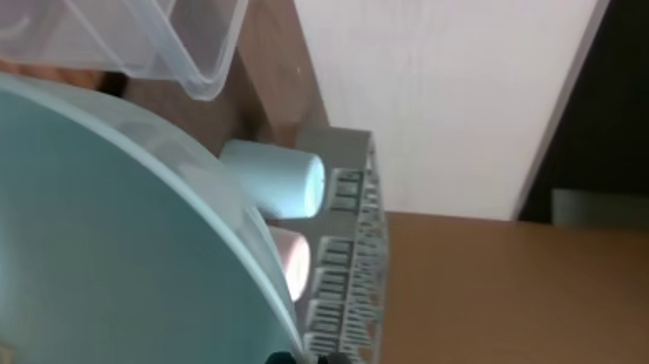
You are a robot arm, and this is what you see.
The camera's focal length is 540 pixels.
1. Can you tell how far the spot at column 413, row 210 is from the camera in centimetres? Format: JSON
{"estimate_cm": 123}
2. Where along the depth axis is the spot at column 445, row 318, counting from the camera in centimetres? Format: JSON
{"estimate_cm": 113}
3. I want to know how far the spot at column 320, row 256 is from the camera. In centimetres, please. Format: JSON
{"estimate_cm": 66}
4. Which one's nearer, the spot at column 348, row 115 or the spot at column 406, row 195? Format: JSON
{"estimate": "spot at column 348, row 115"}
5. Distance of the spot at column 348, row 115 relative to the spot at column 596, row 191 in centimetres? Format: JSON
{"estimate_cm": 65}
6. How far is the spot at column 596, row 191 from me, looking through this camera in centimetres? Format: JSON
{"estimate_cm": 120}
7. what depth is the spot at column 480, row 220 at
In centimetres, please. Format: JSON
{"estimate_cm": 121}
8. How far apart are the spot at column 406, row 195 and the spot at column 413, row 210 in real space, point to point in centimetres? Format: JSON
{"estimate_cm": 8}
